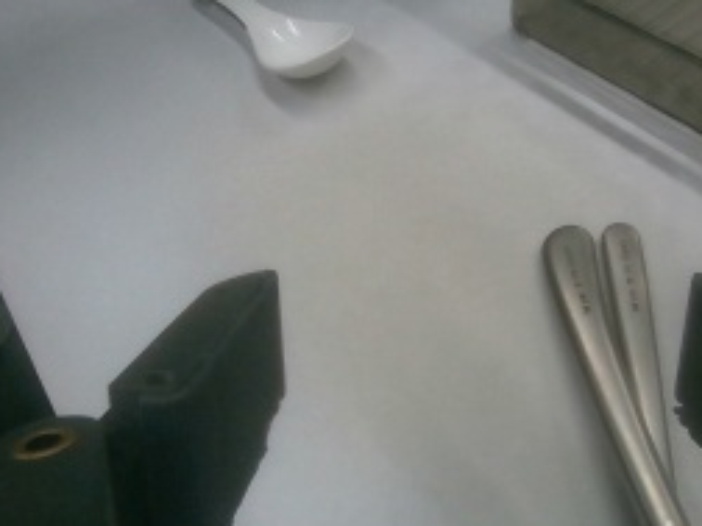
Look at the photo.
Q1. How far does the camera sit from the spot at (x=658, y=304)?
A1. 19 cm

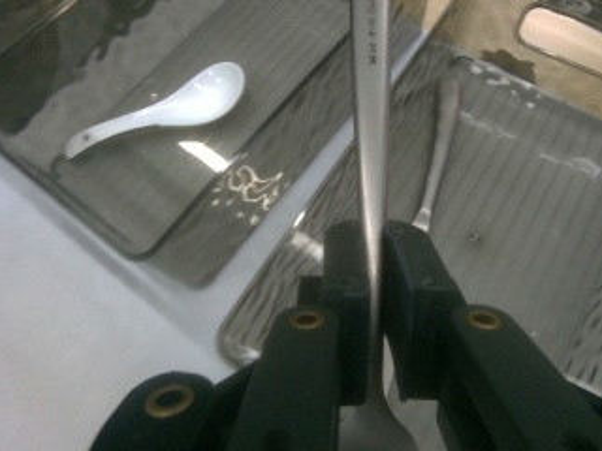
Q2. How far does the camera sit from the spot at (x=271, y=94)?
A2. 30 cm

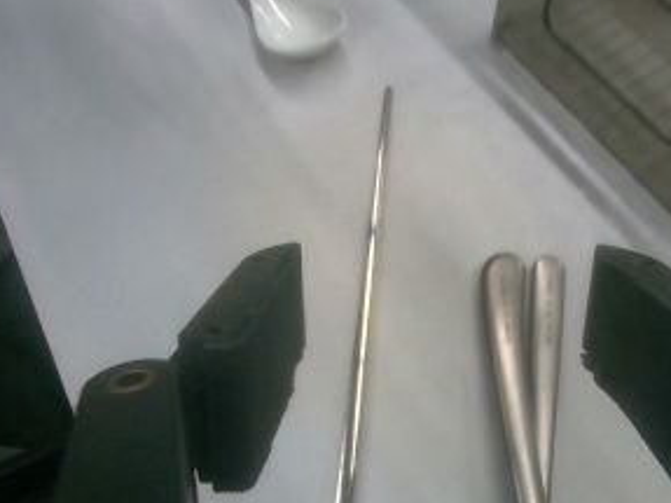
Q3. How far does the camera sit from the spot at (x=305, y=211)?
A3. 22 cm

